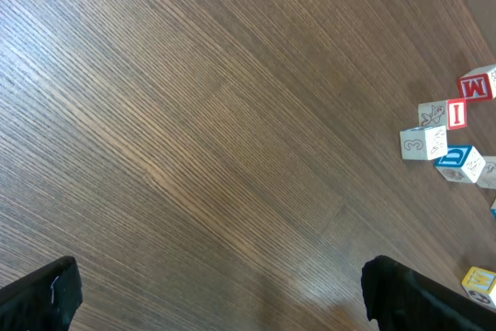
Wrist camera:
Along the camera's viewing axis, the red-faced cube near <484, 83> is 32.3 centimeters out.
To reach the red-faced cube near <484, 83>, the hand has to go right.
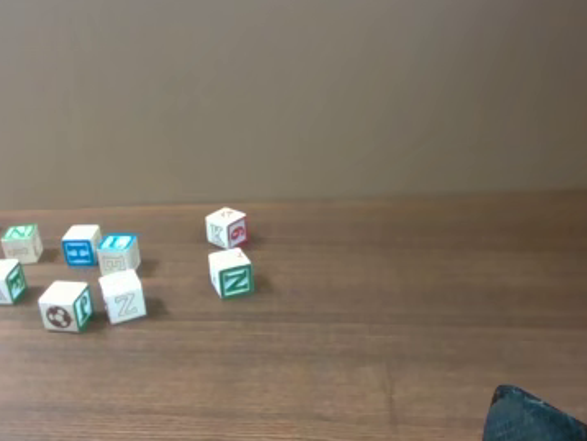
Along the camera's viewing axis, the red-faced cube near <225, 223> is 52.2 centimeters out.
